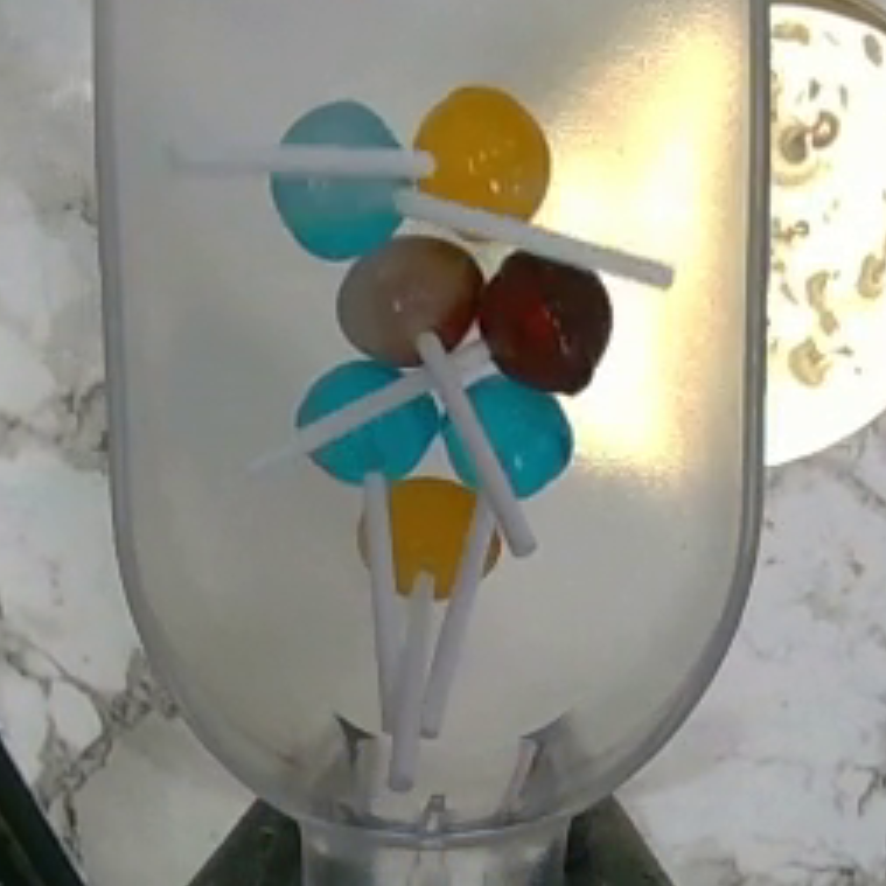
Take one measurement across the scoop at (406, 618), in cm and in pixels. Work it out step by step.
True size ≈ 5.3 cm
Edges: (138, 618), (737, 618)
Size in the image = 737 - 138 = 599 px
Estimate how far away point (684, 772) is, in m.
0.315
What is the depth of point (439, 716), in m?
0.120
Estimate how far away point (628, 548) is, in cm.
11.8
